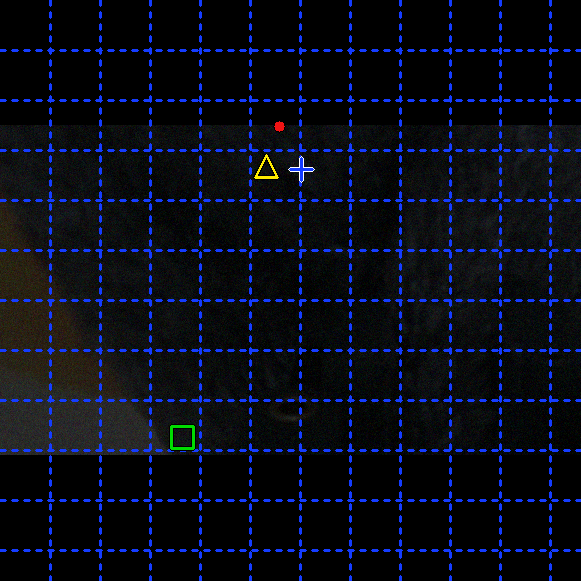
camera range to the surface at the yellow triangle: 82 millimetres
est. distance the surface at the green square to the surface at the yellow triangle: 45 millimetres
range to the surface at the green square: 97 millimetres
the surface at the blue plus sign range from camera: 82 millimetres
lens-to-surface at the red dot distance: 80 millimetres
